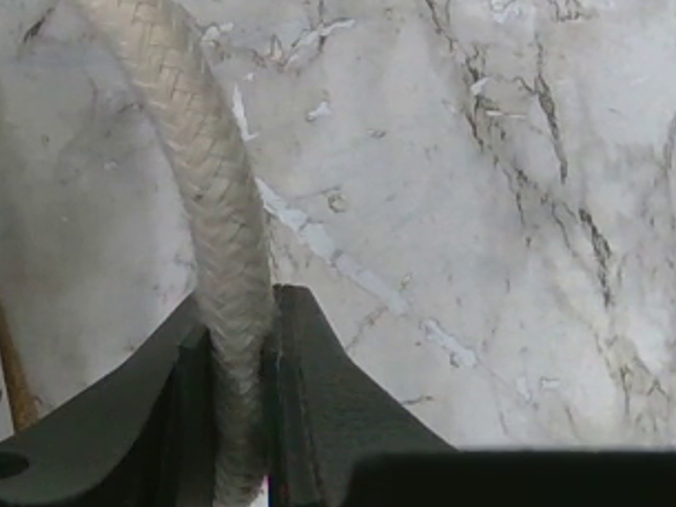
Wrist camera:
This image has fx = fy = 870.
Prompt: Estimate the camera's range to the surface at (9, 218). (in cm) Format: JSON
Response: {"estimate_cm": 28.0}

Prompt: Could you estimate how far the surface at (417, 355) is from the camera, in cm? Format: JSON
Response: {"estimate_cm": 27.5}

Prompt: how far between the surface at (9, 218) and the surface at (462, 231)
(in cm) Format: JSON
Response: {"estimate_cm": 14.7}

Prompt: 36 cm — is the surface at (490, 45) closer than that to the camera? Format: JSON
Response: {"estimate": true}

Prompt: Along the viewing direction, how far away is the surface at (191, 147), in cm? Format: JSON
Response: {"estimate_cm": 10.6}

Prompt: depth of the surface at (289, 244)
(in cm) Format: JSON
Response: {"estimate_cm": 27.6}

